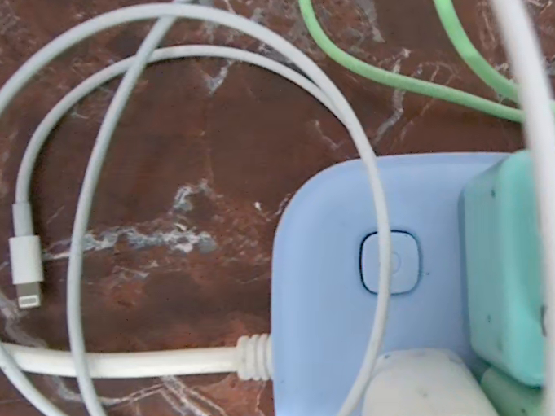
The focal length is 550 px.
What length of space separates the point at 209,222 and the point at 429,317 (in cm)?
7.7

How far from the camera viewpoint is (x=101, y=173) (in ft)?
0.613

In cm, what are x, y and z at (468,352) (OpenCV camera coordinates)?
(4.7, 3.4, 12.9)

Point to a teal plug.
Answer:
[528, 263]

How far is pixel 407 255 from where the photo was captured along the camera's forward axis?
13.5 cm

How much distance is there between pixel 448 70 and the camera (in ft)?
0.563

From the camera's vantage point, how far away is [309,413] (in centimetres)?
13.8

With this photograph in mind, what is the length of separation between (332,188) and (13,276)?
0.326 feet

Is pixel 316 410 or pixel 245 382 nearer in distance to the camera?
pixel 316 410

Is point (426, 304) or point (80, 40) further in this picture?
point (80, 40)

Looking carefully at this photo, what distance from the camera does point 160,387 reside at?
17.9 cm

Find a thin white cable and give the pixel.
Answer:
[76,238]

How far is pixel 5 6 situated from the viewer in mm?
195

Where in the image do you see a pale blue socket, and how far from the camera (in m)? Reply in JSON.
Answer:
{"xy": [336, 306], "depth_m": 0.138}

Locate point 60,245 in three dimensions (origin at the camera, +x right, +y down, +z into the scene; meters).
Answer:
(-0.059, 0.011, 0.187)

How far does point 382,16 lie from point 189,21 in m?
0.058

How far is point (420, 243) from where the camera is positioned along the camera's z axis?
13.5 centimetres

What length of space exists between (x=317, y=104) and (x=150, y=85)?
1.95 inches

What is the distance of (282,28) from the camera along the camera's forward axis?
0.181 metres

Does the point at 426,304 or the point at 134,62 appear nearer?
the point at 426,304
